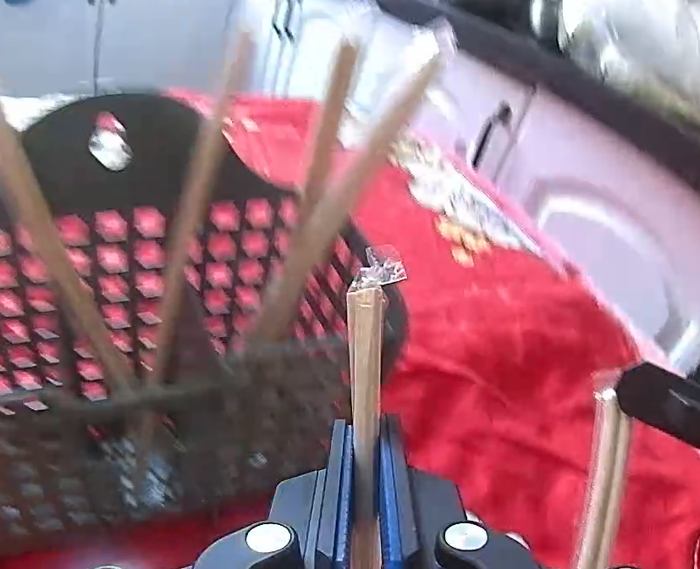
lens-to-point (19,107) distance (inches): 17.7
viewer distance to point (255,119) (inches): 21.1
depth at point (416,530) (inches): 3.2
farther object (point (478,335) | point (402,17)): point (402,17)
